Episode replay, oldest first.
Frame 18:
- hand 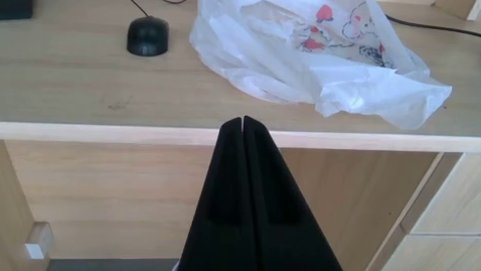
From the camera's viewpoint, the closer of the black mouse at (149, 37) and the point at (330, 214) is the black mouse at (149, 37).
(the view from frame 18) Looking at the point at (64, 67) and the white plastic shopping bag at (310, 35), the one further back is the white plastic shopping bag at (310, 35).
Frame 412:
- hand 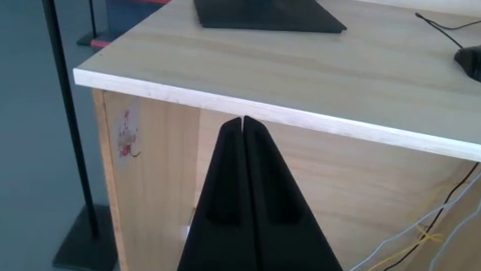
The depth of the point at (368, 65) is 42.0 centimeters.
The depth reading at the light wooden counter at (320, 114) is 28.4 centimeters.
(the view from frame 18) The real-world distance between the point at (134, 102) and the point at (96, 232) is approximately 99.0 centimeters.
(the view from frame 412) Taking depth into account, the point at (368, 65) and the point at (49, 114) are 161.9 centimeters apart.
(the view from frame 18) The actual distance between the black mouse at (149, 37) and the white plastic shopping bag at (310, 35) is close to 24.9 centimeters.
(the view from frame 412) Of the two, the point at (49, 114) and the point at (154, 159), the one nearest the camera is the point at (154, 159).
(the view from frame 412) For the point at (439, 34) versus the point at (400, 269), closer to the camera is the point at (439, 34).
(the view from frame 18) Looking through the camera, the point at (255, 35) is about 33.7 centimeters away.
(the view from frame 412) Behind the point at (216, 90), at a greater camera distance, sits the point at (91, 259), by 76.0 centimeters.
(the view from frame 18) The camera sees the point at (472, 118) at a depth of 35.2 centimeters.
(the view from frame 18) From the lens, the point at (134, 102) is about 30.4 centimeters away.
